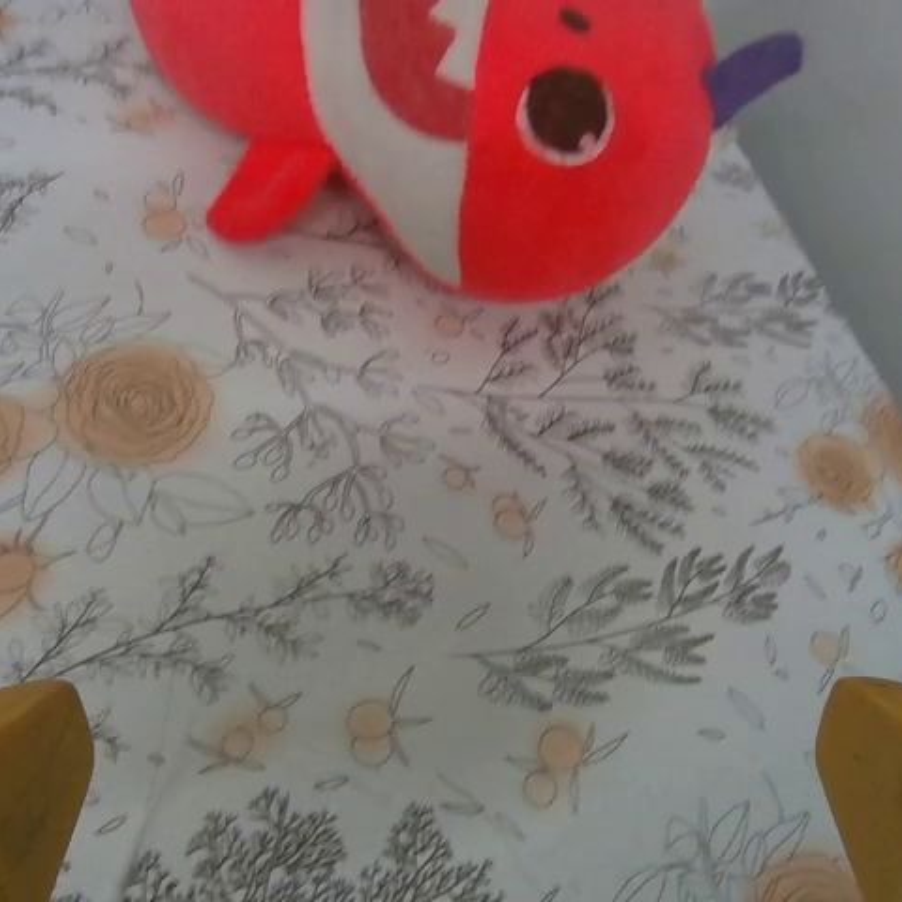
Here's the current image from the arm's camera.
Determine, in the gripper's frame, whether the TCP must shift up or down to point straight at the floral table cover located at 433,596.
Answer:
Move the gripper down.
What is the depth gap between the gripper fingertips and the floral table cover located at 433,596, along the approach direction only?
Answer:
Estimated 8.8 cm.
